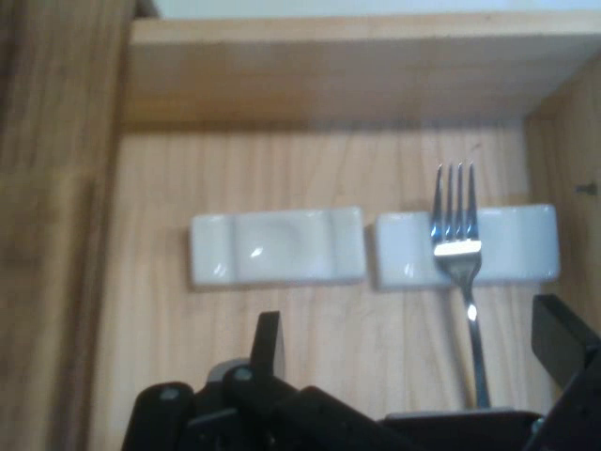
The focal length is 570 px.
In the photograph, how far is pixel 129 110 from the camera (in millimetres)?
360

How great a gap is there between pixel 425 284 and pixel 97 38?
216mm

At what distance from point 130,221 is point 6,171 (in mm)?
107

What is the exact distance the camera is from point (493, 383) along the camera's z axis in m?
0.325

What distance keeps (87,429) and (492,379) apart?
21.6 centimetres

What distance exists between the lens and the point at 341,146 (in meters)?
0.367

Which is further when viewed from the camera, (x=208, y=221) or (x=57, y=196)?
(x=208, y=221)

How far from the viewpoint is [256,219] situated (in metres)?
0.334

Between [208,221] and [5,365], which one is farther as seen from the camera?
[208,221]

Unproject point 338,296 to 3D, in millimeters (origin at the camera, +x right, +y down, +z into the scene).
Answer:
(22, 43, 340)

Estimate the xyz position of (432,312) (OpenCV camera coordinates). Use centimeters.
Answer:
(7.7, 5.2, 33.6)

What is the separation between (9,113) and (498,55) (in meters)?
0.247

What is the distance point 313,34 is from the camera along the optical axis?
0.967ft

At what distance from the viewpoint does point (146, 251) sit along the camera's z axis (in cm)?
35.2

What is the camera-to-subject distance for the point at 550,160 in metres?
0.358

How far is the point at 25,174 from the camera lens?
25.5 cm

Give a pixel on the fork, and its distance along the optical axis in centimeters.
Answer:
[457, 235], 32.5 centimeters

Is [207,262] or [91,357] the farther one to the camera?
[207,262]
